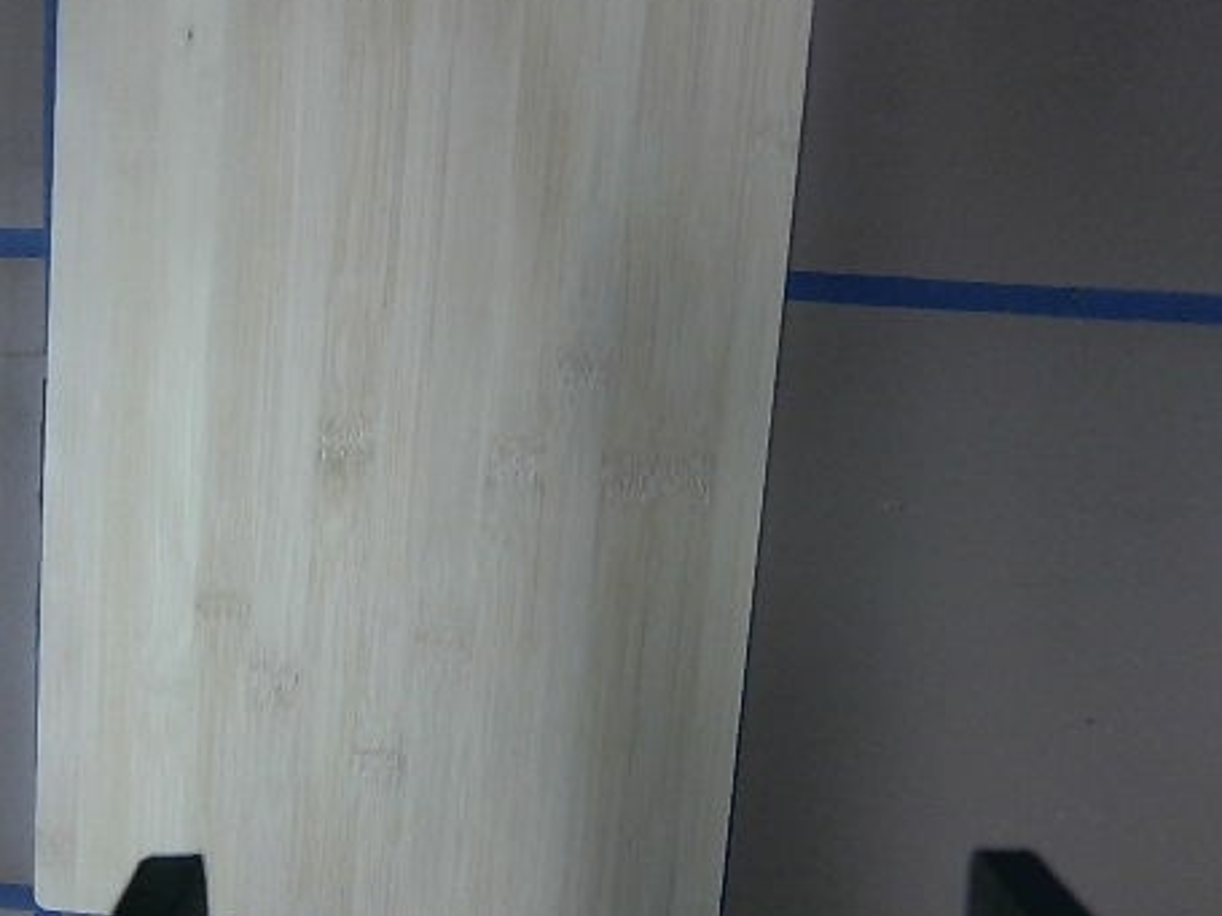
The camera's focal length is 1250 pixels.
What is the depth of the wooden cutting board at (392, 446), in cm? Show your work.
Physical span ≈ 24.2 cm
Edge pixels: (46, 422), (762, 472)
Span in the image = √((762 - 46)² + (472 - 422)²) = 718 px
Distance = focal length × physical span / span in the image = 1250 × 24.2 / 718 = 42.1 cm
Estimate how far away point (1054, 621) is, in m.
0.432
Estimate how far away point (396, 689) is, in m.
0.431
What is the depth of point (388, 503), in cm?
42.2
